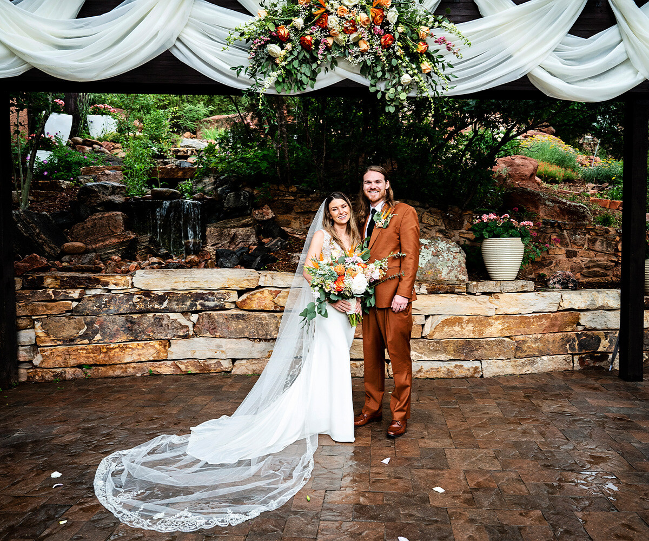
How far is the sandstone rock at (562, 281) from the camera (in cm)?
588.3
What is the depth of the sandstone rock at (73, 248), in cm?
617.2
